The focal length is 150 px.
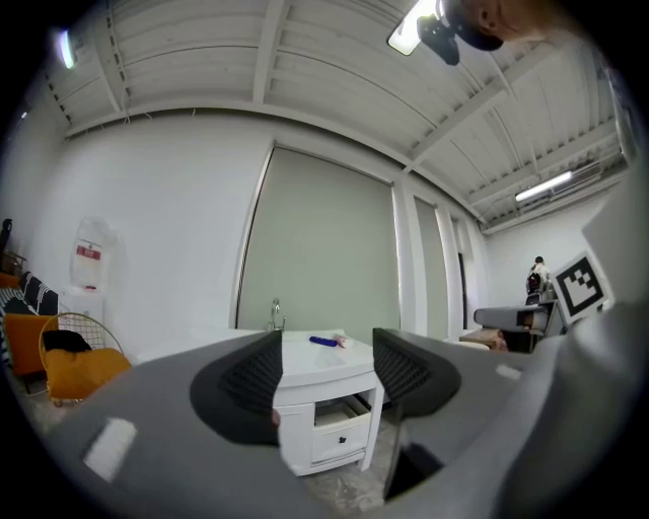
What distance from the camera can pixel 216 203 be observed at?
0.880m

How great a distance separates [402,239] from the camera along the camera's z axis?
5.230 feet

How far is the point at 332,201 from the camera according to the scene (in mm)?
1420

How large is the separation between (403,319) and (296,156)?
2.013 meters

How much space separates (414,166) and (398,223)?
0.803 metres

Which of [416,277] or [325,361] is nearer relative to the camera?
[325,361]

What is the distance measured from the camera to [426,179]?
75.42 inches

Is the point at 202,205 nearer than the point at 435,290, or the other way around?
the point at 202,205

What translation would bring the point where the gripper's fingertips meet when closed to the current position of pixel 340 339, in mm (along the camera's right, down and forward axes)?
(72, 422, 727)

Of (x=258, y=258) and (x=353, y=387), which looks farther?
(x=258, y=258)

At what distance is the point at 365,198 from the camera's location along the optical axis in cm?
159.7

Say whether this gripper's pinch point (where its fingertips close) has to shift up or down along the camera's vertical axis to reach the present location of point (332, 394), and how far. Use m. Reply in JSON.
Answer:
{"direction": "down", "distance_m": 0.464}

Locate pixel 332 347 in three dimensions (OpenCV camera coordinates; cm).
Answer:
(3.1, 51.2, 80.8)

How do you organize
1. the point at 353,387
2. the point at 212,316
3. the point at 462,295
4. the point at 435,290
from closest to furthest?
the point at 353,387
the point at 212,316
the point at 435,290
the point at 462,295

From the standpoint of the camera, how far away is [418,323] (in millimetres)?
1292

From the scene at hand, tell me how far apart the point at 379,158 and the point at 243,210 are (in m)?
1.649

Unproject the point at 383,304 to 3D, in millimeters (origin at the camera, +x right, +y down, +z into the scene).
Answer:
(544, 440, 1373)

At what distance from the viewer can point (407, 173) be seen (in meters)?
1.739

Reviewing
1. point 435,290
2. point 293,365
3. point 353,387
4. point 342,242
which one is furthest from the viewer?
point 435,290

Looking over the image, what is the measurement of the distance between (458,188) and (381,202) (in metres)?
1.662

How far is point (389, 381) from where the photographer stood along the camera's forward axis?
2.73 inches

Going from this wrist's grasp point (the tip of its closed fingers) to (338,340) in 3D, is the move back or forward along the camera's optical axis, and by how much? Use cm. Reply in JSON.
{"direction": "forward", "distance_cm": 72.6}

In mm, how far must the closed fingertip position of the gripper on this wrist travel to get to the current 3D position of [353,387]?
617

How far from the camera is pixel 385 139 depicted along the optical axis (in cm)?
145.8

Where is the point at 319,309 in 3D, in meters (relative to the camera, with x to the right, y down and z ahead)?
(-0.052, 0.396, 1.145)

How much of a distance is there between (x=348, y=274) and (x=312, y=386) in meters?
0.944

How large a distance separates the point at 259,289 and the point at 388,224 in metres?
1.467
